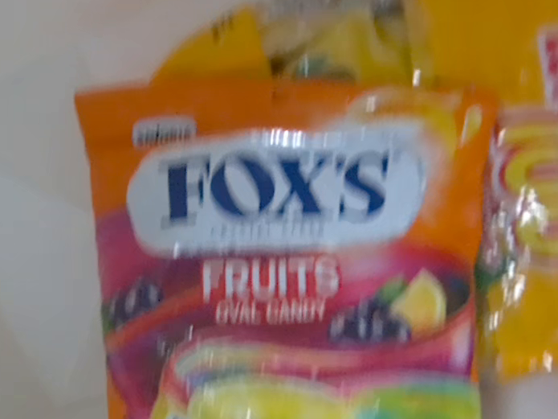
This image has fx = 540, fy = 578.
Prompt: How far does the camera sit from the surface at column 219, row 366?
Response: 6.7 in

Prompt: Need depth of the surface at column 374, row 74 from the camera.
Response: 7.1 in

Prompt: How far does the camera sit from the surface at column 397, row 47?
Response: 7.3 in

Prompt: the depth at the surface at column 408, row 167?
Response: 6.8 in

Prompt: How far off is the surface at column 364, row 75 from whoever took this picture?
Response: 7.1 in

